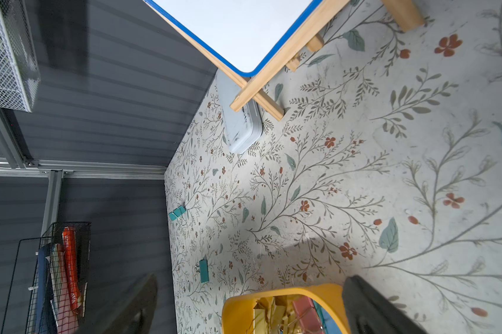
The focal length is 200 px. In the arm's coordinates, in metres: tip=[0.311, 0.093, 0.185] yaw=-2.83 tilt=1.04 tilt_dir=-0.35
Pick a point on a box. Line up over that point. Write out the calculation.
Box: at (238, 308)
Spot straight below the gripper: (393, 238)
Error right in the image ≈ -0.222 m
Error up in the image ≈ -0.142 m
Image right, in the arm's axes = (cos(yaw), sin(yaw)) = (cos(-2.83), sin(-2.83)) = (-0.952, -0.307)
Image up, in the arm's axes = (-sin(yaw), cos(yaw)) = (0.307, -0.952)
Move = error right · image right + error up · image up = -0.222 · (-0.952, -0.307) + (-0.142) · (0.307, -0.952) = (0.168, 0.203) m
Target = tip + move = (0.311, 0.093) + (0.168, 0.203) = (0.479, 0.296) m
Distance to move = √(0.168² + 0.203²) = 0.264 m
Already lined up (within 0.02 m)? 0.264 ≥ 0.02, so no
